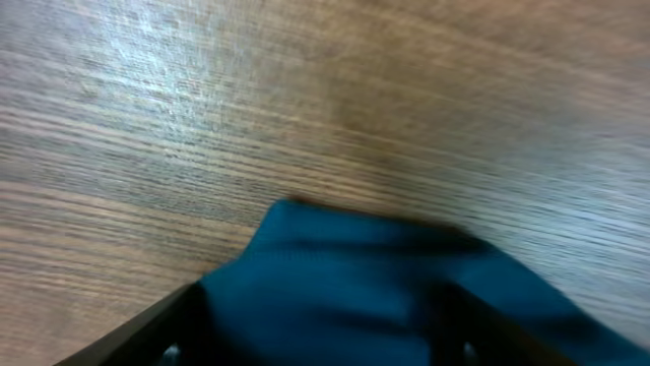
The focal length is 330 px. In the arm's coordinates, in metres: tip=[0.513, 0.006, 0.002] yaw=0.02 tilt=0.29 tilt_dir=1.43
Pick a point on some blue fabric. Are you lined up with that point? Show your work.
Blue fabric: pixel (319, 300)
Spot straight below the gripper: (321, 294)
Gap right in the image ≈ 0.000 m
Gap up in the image ≈ -0.003 m
Image right, in the arm's axes = (cos(yaw), sin(yaw)) = (cos(0.02), sin(0.02)) = (1.000, 0.020)
Image up, in the arm's axes = (-sin(yaw), cos(yaw)) = (-0.020, 1.000)
Move = gap right × image right + gap up × image up = 0.000 × (1.000, 0.020) + (-0.003) × (-0.020, 1.000) = (0.000, -0.003) m
Goal = tip + move = (0.513, 0.006) + (0.000, -0.003) = (0.513, 0.003) m
Distance to move = √(0.000² + (-0.003)²) = 0.003 m
Lined up (within 0.02 m)? 0.003 < 0.02, so yes
